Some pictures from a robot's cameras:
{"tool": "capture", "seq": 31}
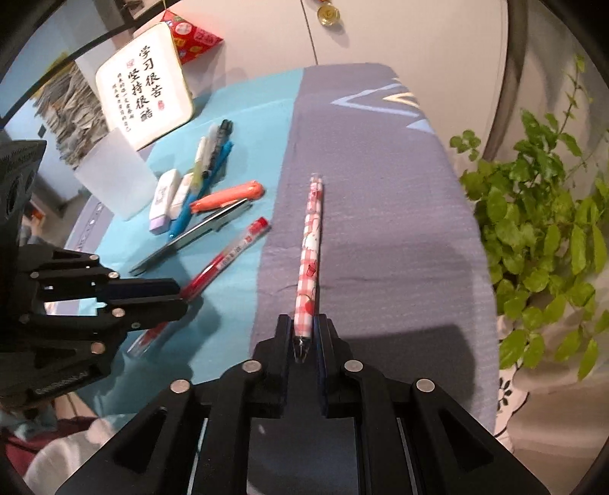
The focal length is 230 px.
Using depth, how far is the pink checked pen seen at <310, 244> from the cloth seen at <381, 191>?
0.071 m
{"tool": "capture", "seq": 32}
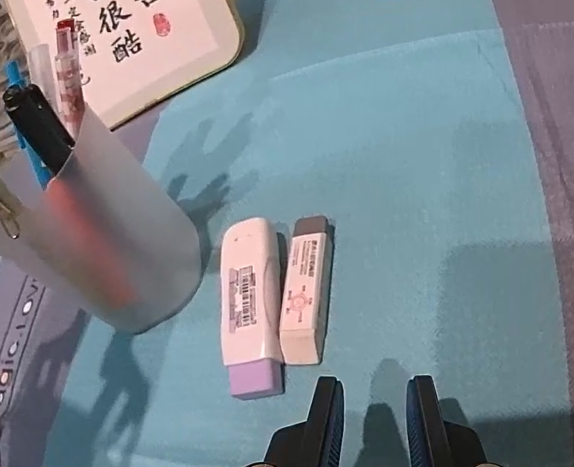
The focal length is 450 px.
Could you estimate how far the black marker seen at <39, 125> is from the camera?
0.139 m
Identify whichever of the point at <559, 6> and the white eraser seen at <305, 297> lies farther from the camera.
the point at <559, 6>
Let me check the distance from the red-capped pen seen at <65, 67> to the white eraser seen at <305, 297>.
0.139 m
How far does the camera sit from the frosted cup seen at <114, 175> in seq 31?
0.180 m
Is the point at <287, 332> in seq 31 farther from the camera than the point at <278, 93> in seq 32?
no
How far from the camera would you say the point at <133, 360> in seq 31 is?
0.138 m
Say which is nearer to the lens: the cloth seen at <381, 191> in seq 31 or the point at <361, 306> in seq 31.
the point at <361, 306> in seq 31
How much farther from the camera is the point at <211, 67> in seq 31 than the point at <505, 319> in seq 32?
0.331 m
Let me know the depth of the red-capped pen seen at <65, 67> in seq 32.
0.161 m
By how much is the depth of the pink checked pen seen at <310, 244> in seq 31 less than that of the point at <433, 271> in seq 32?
0.026 m
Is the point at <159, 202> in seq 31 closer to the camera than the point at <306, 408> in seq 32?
no
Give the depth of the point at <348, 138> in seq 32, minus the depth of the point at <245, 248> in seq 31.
0.070 m
